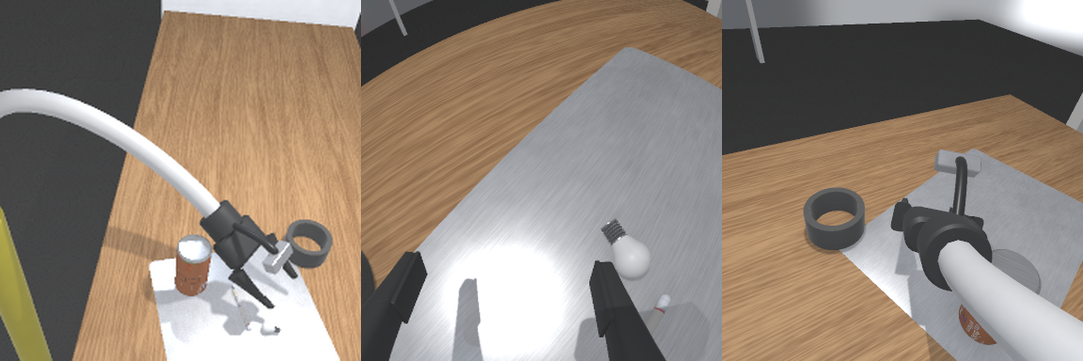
The bulb at (627, 251) vs pixel (532, 143): is the first one nearer the camera?
[A] No
[B] Yes
Answer: B
need distance pixel (632, 270) to the bulb at (627, 251)
Answer: 0.011 m
Estimate the distance that separates pixel (365, 189) and pixel (587, 134).
[A] 0.202 m
[B] 0.895 m
[C] 0.545 m
[D] 0.331 m
Answer: A
closer one? pixel (632, 270) / pixel (400, 191)
[A] pixel (632, 270)
[B] pixel (400, 191)
Answer: A
How far would I have to move to get from pixel (571, 292) to pixel (532, 143) in a straight line?
[A] 0.182 m
[B] 0.289 m
[C] 0.460 m
[D] 0.114 m
Answer: D
Which one is more distant from the lens: pixel (365, 189) or pixel (578, 233)?
[A] pixel (578, 233)
[B] pixel (365, 189)
Answer: B
Find the difference in distance from the camera, pixel (587, 134) versus pixel (571, 292).
[A] 0.031 m
[B] 0.240 m
[C] 0.061 m
[D] 0.121 m
Answer: C
